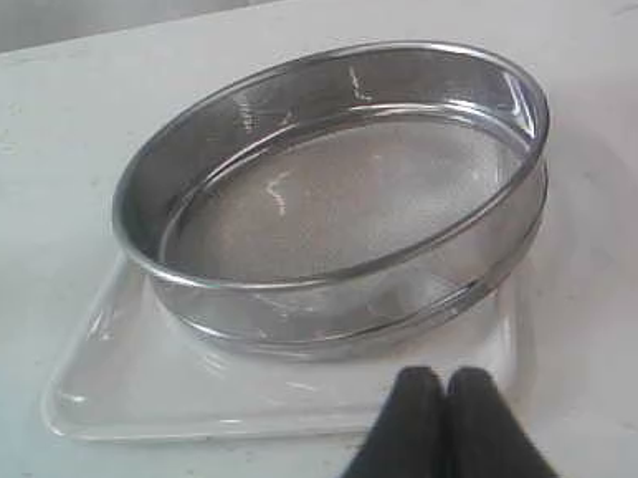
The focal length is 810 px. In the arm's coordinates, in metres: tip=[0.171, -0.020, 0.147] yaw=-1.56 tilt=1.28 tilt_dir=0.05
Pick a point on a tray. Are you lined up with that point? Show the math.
Tray: at (133, 377)
Spot straight below the gripper: below the image
Offset right in the image ≈ -0.149 m
Offset up in the image ≈ 0.168 m
Image right, in the arm's axes = (cos(yaw), sin(yaw)) = (cos(-1.56), sin(-1.56)) = (0.011, -1.000)
Image up, in the arm's axes = (-sin(yaw), cos(yaw)) = (1.000, 0.011)
Move = offset right × image right + offset up × image up = -0.149 × (0.011, -1.000) + 0.168 × (1.000, 0.011) = (0.166, 0.151) m
Goal = tip + move = (0.171, -0.020) + (0.166, 0.151) = (0.337, 0.131) m
Length of the move = √(0.166² + 0.151²) = 0.224 m
Lined up (within 0.02 m)? 0.224 ≥ 0.02, so no
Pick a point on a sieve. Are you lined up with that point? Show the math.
Sieve: at (336, 191)
Spot straight below the gripper: below the image
Offset right in the image ≈ -0.069 m
Offset up in the image ≈ 0.289 m
Image right, in the arm's axes = (cos(yaw), sin(yaw)) = (cos(-1.56), sin(-1.56)) = (0.011, -1.000)
Image up, in the arm's axes = (-sin(yaw), cos(yaw)) = (1.000, 0.011)
Move = offset right × image right + offset up × image up = -0.069 × (0.011, -1.000) + 0.289 × (1.000, 0.011) = (0.288, 0.072) m
Goal = tip + move = (0.171, -0.020) + (0.288, 0.072) = (0.459, 0.052) m
Length of the move = √(0.288² + 0.072²) = 0.297 m
Lined up (within 0.02 m)? 0.297 ≥ 0.02, so no
